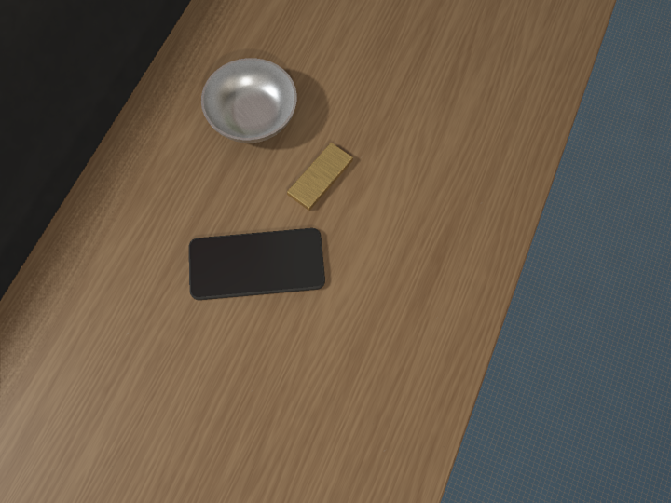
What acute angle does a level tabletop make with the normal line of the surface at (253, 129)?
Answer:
89°.
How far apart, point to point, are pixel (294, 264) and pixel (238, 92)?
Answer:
241 millimeters.
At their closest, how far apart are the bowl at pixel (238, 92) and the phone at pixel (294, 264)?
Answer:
109 millimeters.
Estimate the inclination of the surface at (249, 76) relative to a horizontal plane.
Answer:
49°.
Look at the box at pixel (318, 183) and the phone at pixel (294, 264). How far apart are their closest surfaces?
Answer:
24 millimeters.
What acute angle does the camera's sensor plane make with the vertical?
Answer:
70°.
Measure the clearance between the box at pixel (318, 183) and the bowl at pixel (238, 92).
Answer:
52 millimeters.
